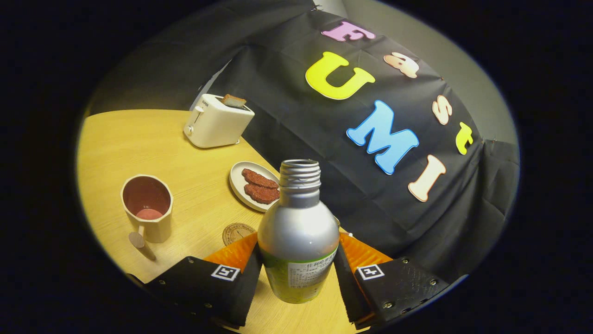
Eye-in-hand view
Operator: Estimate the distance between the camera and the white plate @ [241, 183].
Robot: 397 millimeters
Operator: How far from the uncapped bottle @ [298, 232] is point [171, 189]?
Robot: 310 millimeters
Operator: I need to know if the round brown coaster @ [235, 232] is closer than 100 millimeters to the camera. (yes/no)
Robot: no
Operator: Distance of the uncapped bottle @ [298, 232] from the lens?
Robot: 89 millimeters
